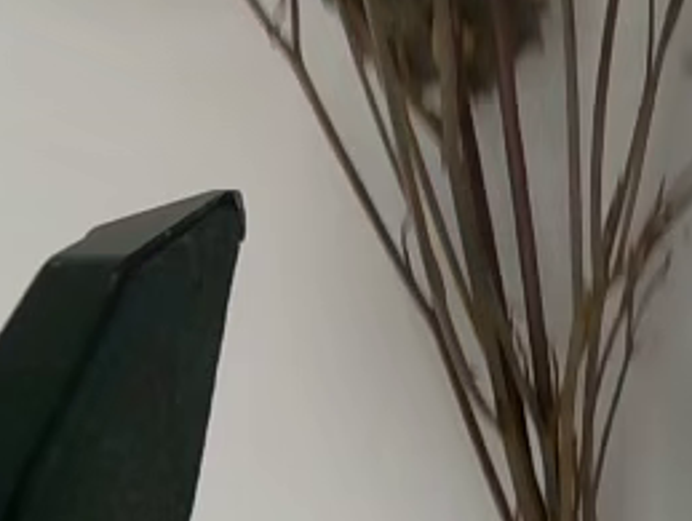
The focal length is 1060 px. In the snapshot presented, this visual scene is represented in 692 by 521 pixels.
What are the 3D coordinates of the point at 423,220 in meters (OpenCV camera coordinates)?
(0.013, -0.007, 0.171)

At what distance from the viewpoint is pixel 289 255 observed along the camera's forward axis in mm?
171

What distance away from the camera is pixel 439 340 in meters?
0.170

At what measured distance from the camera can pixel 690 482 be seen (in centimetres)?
16.9

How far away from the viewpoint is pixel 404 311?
0.170 m

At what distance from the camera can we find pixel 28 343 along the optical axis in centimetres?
7.3

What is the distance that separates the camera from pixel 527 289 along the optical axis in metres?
0.168

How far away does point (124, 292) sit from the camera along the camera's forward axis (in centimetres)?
7.8

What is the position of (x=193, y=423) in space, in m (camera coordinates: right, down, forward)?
(-0.012, 0.013, 0.092)

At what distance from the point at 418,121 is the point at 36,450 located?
114 mm

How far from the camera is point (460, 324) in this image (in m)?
0.170

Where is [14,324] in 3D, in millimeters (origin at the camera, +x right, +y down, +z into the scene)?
(-22, 4, 75)

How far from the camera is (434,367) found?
170 millimetres
